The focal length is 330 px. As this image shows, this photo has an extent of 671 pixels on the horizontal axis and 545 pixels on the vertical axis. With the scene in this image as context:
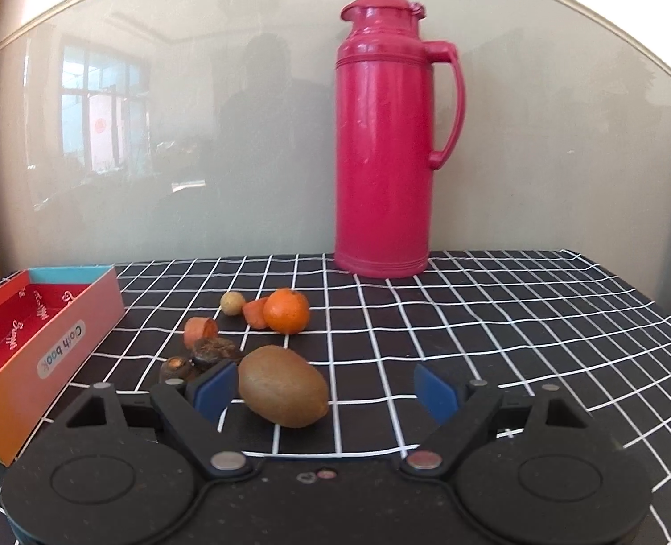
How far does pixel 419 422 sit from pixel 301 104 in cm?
45.2

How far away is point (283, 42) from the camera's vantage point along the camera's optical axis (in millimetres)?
418

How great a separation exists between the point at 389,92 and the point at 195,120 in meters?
0.303

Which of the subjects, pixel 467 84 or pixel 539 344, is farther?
pixel 467 84

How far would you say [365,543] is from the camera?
3.6 centimetres

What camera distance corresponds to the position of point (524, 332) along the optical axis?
0.302 meters

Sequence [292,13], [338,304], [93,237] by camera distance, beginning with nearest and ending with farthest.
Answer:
[338,304]
[292,13]
[93,237]

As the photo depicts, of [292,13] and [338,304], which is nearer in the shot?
[338,304]

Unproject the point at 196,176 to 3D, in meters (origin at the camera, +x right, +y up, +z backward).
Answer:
(-0.222, 0.156, -0.486)

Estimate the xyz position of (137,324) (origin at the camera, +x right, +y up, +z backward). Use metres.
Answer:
(-0.215, -0.054, -0.313)

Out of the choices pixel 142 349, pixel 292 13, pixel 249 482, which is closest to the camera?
pixel 249 482

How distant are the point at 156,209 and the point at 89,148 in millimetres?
187

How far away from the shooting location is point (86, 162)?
45.1cm

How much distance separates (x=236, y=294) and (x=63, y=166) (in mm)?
483

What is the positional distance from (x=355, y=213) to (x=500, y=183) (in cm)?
29.2

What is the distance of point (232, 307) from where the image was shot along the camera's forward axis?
0.322 m

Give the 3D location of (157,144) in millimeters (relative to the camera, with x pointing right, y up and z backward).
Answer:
(-289, 213, -459)

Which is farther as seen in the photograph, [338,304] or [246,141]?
[246,141]

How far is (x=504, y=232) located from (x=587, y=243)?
0.783ft

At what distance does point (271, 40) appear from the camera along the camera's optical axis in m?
0.415

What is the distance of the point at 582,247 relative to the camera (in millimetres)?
569

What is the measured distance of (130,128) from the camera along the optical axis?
1.450 feet

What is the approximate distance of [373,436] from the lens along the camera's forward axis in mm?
193
